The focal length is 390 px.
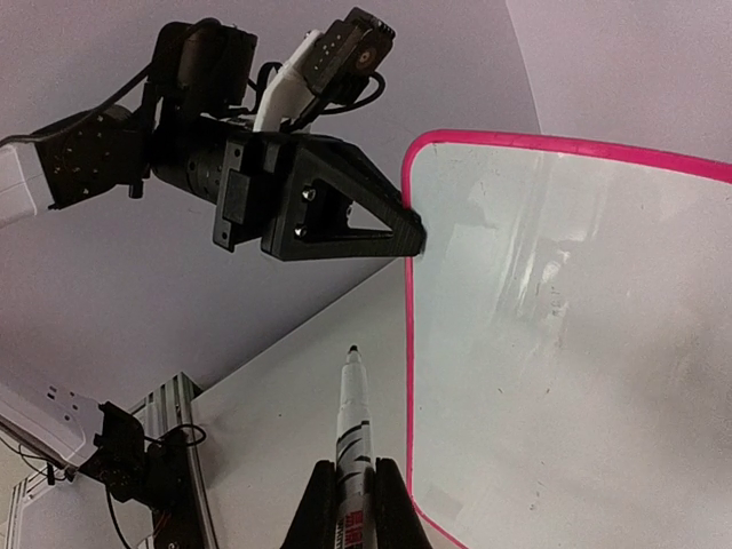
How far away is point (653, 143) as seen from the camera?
0.424 m

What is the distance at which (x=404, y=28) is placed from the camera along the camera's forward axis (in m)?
0.460

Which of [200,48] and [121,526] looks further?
[121,526]

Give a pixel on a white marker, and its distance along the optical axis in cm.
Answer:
(352, 429), 10.3 cm

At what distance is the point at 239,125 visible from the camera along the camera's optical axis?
22.6cm

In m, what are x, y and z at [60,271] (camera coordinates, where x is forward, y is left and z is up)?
(0.419, 0.395, 0.005)

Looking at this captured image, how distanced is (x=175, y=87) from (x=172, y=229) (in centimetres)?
28.5

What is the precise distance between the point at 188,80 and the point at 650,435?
12.03 inches

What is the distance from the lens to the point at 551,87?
1.763ft

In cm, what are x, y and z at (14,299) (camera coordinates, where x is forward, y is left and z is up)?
(40.0, 47.6, -3.3)

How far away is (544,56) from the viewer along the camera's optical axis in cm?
50.5

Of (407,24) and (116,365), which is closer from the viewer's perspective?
(407,24)

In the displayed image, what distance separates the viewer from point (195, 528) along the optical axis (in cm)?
36.2

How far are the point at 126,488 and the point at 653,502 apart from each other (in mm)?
467

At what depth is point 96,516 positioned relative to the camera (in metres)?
0.433

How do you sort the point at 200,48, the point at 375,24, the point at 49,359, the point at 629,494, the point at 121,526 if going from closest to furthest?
the point at 629,494 < the point at 375,24 < the point at 200,48 < the point at 121,526 < the point at 49,359

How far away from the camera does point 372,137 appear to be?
20.47 inches

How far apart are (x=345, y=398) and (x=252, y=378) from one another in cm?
46.3
